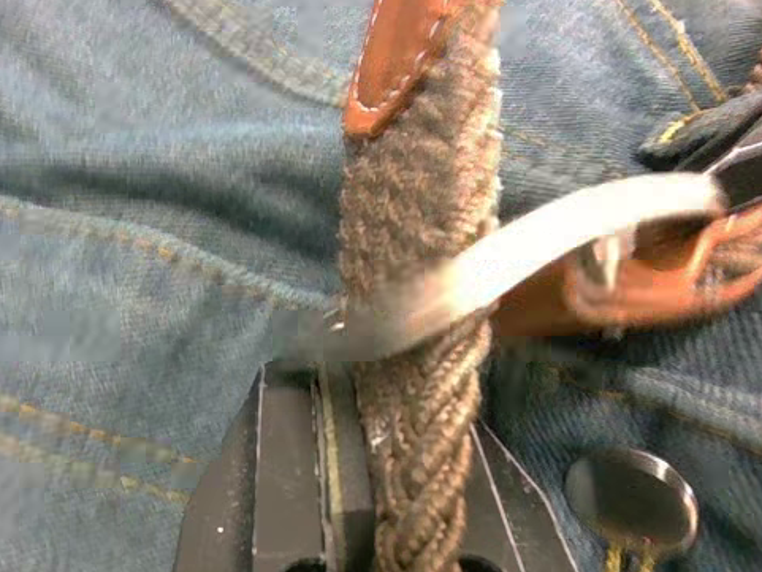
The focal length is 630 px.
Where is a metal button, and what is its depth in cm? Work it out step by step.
Location: (651, 510)
Endpoints: (616, 544), (650, 455)
Size in the image = √((650 - 616)² + (544 - 455)²) = 95 px
Actual size ≈ 1.3 cm
Depth = focal length · actual size / size in the image = 630 · 1.3 / 95 = 8.6 cm
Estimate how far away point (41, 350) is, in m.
0.107
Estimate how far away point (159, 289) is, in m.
0.110
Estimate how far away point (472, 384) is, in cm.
6.1
